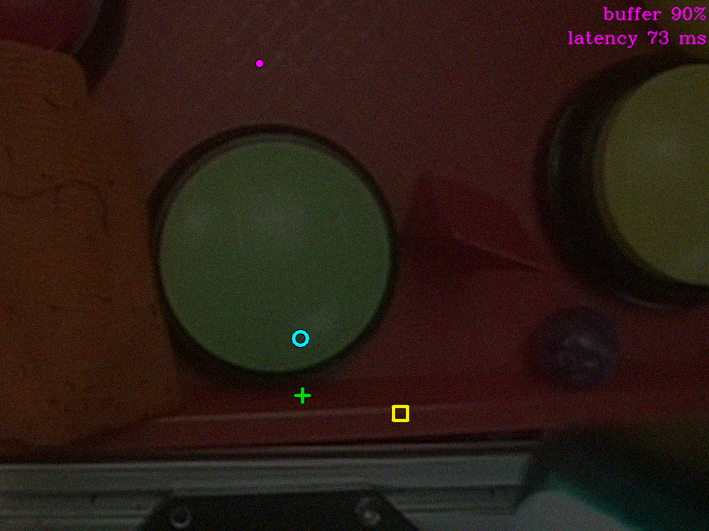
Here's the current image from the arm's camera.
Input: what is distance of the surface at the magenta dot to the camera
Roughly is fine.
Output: 29 centimetres
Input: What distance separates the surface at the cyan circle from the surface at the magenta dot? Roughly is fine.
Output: 10 centimetres
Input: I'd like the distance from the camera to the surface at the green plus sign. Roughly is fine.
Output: 28 centimetres
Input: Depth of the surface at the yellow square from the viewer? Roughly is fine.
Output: 28 centimetres
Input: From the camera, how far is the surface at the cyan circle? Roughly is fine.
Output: 26 centimetres
